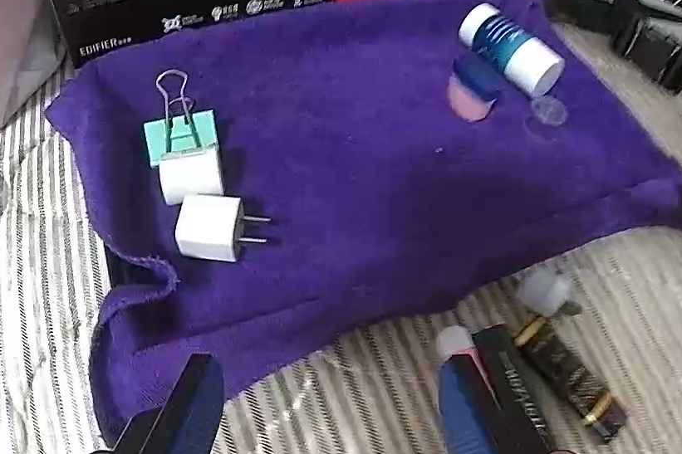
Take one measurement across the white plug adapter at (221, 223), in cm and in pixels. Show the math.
True size: about 3.2 cm
Endpoints: (218, 261), (224, 195)
Size in the image = sqrt((224 - 218)^2 + (261 - 195)^2) = 66 px
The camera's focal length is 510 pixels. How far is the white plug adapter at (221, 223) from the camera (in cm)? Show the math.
Distance from the camera = focal length * true size / size in the image = 510 * 3.2 / 66 = 24.7 cm
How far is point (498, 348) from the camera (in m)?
0.236
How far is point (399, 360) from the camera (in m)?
0.241
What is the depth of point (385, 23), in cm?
34.4
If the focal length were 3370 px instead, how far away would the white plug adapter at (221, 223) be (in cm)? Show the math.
Distance from the camera = focal length * true size / size in the image = 3370 * 3.2 / 66 = 163.4 cm
